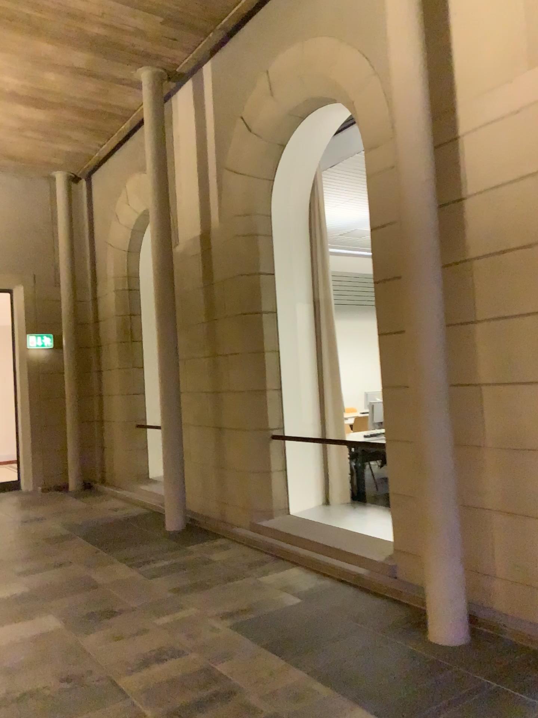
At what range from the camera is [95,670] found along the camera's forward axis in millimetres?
3109

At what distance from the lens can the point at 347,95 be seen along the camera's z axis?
15.4 ft

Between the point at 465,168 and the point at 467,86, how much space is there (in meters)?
0.49

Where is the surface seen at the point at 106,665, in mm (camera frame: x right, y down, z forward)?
(-855, 1661, 3164)

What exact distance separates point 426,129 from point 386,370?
165 centimetres

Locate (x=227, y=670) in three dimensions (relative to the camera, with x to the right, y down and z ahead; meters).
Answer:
(-0.21, 1.62, 3.02)

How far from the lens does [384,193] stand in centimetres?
425

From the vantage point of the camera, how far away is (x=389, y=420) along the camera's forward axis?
4.27m

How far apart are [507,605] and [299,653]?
4.34ft

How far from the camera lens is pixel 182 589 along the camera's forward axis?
4.23 metres

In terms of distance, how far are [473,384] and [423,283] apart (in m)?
0.84

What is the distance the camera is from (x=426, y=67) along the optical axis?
3346mm

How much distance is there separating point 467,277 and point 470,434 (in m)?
0.98

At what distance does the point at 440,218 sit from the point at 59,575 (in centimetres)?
386

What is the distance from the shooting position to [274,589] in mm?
4125

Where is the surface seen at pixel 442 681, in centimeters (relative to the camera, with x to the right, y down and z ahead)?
(82, 155, 281)

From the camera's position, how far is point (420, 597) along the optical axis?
11.8 feet

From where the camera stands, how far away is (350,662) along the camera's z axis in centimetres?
303

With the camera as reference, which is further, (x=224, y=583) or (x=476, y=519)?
(x=224, y=583)
